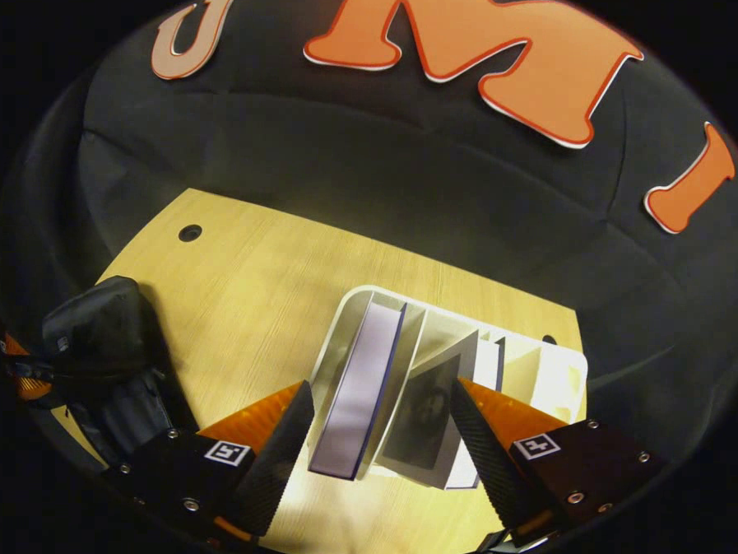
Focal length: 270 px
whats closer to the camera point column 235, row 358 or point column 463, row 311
point column 235, row 358
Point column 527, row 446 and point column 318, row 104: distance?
approx. 16.8 in
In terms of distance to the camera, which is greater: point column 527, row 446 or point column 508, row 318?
point column 508, row 318
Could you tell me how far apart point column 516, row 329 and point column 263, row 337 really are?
approx. 18.9 in
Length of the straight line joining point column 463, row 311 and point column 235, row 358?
approx. 16.2 in
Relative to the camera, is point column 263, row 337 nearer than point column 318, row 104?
no
